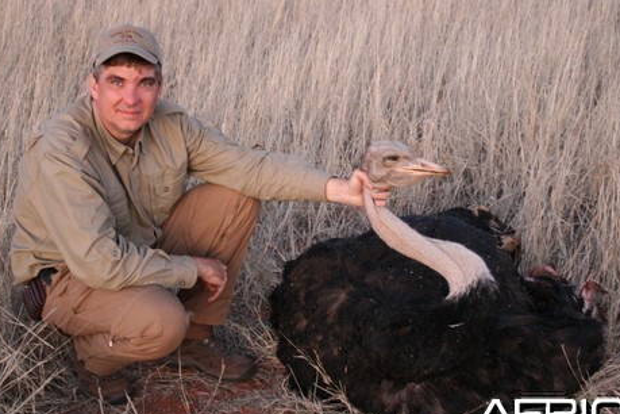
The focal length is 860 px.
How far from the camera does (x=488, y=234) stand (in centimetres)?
428

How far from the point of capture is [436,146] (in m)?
5.56

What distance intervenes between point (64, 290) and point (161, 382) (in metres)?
0.64

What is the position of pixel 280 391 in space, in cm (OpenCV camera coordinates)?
(-13, 82, 384)

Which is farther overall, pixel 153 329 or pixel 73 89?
pixel 73 89

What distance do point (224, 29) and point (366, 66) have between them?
141cm

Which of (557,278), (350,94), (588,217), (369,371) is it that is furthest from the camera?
(350,94)

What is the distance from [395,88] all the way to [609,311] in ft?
8.01

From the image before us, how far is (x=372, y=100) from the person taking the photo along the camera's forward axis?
5.92m

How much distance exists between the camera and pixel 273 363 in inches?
159

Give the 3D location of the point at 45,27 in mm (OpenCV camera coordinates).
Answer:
(-2185, -1477, 7142)

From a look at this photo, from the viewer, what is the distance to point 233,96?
5.97 meters

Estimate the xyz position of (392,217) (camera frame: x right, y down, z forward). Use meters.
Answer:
(0.31, 0.04, 3.29)

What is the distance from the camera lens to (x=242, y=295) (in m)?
4.48

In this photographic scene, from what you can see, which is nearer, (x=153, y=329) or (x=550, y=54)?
(x=153, y=329)

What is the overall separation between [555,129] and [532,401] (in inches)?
96.2

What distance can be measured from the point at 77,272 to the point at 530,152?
303 cm

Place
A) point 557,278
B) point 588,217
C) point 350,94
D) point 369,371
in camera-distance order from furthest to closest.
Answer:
point 350,94
point 588,217
point 557,278
point 369,371

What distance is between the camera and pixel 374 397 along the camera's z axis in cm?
342

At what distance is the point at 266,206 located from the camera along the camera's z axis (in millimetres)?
5035

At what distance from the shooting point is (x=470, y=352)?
332 centimetres

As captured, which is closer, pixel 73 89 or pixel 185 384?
pixel 185 384

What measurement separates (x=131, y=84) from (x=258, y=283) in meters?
1.42
